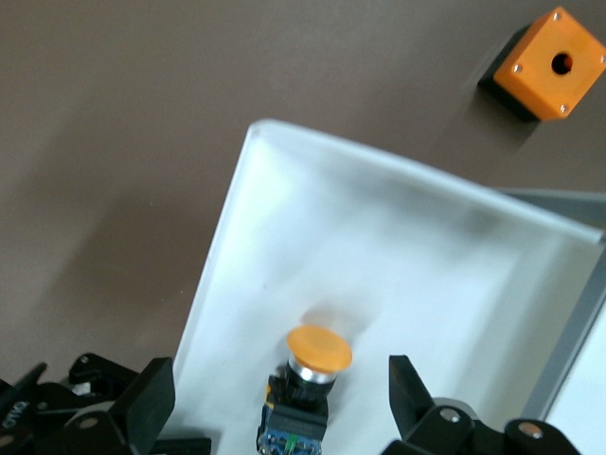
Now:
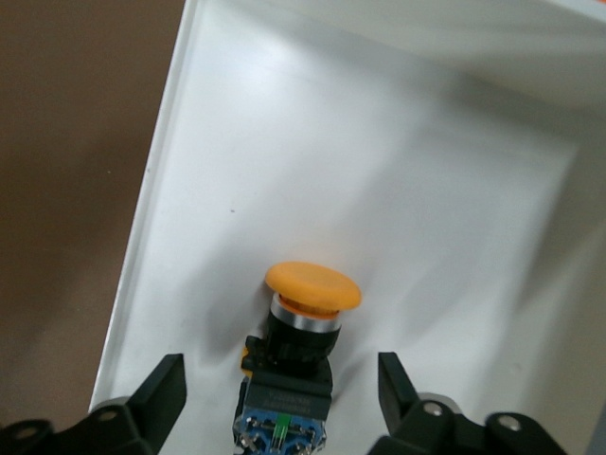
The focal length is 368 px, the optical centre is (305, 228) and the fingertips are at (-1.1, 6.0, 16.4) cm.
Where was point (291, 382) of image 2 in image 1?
[300, 414]
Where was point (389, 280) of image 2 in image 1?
[374, 340]
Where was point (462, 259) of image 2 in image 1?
[430, 326]
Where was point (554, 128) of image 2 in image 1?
[504, 239]
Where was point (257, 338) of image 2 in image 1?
[276, 378]
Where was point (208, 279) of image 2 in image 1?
[244, 332]
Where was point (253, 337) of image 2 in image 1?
[273, 377]
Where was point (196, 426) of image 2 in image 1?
[227, 434]
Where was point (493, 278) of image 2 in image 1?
[453, 340]
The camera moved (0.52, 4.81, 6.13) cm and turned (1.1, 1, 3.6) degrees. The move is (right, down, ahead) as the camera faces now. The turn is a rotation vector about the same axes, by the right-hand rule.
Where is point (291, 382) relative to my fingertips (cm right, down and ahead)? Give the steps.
Same point in image 1: (300, 414)
Lens distortion: small
Without the rotation = (300, 414) rotated by (-1.1, -1, -3.6) degrees = (306, 423)
Parallax in y = 423 - 382 = 41 px
Pixels from centre = 423 - 228 = 195 px
Depth = (focal length × move down - pixels from centre × move ahead) / parallax = (368 × 4.81 - 195 × 6.13) / 41 = (1770.08 - 1195.35) / 41 = 574.73 / 41 = 14.0 cm
Right of the camera = (x - centre x) × depth / focal length = (291 - 305) × 14.0 / 368 = -0.5 cm
Down from the camera = (y - centre y) × depth / focal length = (382 - 228) × 14.0 / 368 = 5.9 cm
From the fingertips = (right, down, depth) - fingertips = (-0.5, 5.9, 14.0) - (-1.1, 6.0, 16.4) = (0.6, -0.1, -2.4) cm
Would closing now pinch that exact spot? yes
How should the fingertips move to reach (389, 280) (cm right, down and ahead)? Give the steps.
Same point in image 1: (374, 340)
Lens distortion: small
Without the rotation = (374, 340) rotated by (-1.1, -1, -3.6) degrees = (375, 343)
Parallax in y = 343 - 280 = 63 px
Pixels from centre = 343 - 228 = 115 px
Depth = (focal length × move down - pixels from centre × move ahead) / parallax = (368 × 4.81 - 115 × 6.13) / 63 = (1770.08 - 704.95) / 63 = 1065.13 / 63 = 16.9 cm
Right of the camera = (x - centre x) × depth / focal length = (389 - 305) × 16.9 / 368 = 3.9 cm
Down from the camera = (y - centre y) × depth / focal length = (280 - 228) × 16.9 / 368 = 2.4 cm
From the fingertips = (right, down, depth) - fingertips = (3.9, 2.4, 16.9) - (-1.1, 6.0, 16.4) = (5.0, -3.6, 0.5) cm
Would closing now pinch that exact spot? no
